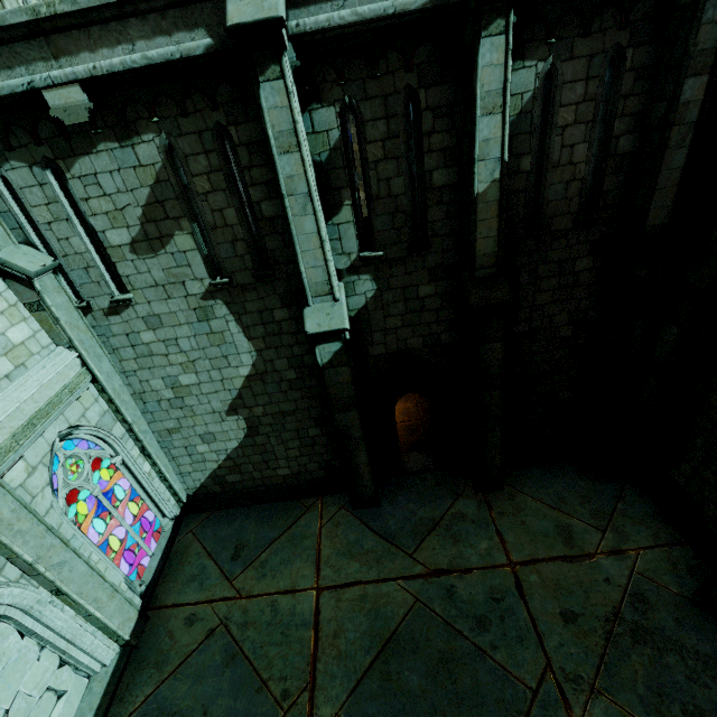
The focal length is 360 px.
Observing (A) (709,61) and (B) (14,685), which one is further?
(B) (14,685)

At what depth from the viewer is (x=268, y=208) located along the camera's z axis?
657 centimetres

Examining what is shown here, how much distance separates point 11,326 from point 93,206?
262cm

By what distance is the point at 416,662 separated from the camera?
662cm

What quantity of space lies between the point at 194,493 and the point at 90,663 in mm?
3859

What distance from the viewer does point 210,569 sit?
873cm

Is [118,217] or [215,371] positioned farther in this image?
[215,371]

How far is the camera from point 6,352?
627 cm

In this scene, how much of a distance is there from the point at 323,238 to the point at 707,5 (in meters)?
6.27

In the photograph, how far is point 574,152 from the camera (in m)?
6.28

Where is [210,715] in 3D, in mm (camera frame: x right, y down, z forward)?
(-2678, 6438, 6469)

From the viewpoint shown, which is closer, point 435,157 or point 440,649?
point 435,157

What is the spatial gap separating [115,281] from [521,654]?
1054cm

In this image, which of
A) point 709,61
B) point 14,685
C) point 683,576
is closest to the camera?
point 709,61

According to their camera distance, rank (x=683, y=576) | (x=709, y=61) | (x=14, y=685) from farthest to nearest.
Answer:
(x=683, y=576), (x=14, y=685), (x=709, y=61)

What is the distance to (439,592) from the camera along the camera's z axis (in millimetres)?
7523

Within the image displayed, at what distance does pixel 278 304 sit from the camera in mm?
7570

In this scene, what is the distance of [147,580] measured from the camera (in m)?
8.60

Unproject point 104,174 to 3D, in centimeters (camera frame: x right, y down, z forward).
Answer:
(-437, -317, 617)

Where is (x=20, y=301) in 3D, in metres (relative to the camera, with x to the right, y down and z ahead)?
(-6.33, -1.06, 6.72)

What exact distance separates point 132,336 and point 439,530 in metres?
8.32

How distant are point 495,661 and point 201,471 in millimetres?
7896

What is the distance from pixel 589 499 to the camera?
8672mm
